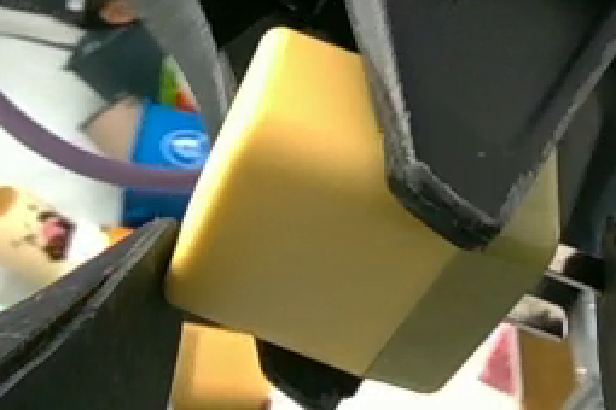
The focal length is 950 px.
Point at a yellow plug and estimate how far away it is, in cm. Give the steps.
Location: (344, 230)
Edges: (210, 158), (527, 290)
Apparent size = sqrt((527 - 210)**2 + (290 - 158)**2) = 343 px
True size ~ 4.4 cm
Depth = focal length * true size / apparent size = 950 * 4.4 / 343 = 12.2 cm
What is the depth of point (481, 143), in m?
0.117
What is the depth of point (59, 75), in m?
2.906
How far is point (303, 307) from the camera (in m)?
0.129
